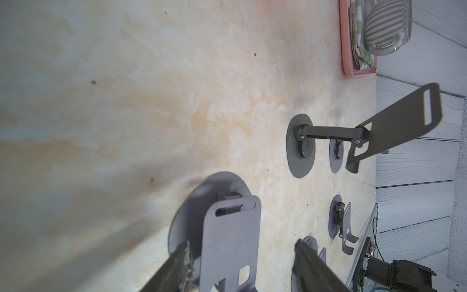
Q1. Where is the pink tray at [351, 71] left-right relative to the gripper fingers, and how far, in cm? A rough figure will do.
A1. right: 22

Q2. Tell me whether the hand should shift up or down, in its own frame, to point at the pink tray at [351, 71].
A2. up

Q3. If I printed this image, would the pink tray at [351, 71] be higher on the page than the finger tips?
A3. yes

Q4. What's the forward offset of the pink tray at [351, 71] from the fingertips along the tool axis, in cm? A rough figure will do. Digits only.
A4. 30

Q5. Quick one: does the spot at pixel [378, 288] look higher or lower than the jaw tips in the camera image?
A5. lower

